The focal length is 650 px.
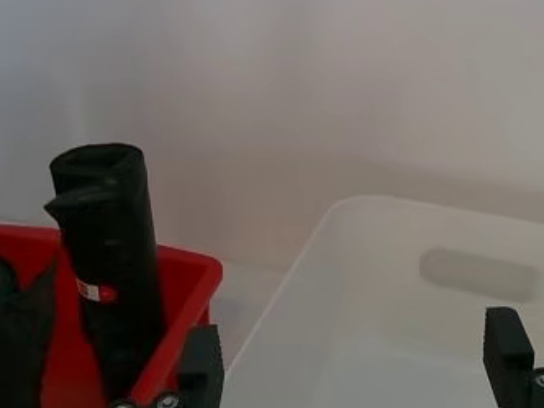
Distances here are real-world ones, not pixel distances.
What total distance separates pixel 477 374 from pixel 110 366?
0.752 feet

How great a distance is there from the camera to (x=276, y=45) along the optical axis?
0.447 metres

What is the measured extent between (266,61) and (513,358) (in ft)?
1.126

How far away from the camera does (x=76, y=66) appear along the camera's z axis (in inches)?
19.89

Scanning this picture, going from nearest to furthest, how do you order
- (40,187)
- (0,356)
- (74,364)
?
(0,356) → (74,364) → (40,187)

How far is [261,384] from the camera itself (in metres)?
0.319

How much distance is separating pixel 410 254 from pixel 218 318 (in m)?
0.159

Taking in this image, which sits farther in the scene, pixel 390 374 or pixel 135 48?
pixel 135 48

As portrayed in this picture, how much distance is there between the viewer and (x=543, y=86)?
403mm

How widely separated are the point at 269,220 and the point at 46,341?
259mm

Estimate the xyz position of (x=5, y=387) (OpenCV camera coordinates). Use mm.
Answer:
(-100, 69, 265)

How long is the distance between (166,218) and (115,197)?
215 mm

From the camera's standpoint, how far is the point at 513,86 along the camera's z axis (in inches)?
16.09

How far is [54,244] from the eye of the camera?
449 millimetres

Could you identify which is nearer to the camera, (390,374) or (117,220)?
(117,220)

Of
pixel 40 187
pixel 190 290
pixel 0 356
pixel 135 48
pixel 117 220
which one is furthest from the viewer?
pixel 40 187

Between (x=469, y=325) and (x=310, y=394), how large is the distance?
111 mm

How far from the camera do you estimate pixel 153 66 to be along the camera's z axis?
485 mm

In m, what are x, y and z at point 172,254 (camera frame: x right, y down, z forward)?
(-0.063, 0.032, 0.435)

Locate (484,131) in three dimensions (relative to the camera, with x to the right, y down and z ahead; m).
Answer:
(0.146, -0.049, 0.431)

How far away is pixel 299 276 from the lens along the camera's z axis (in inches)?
13.94

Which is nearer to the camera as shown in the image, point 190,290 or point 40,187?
point 190,290

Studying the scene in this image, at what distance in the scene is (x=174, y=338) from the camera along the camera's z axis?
1.215 feet
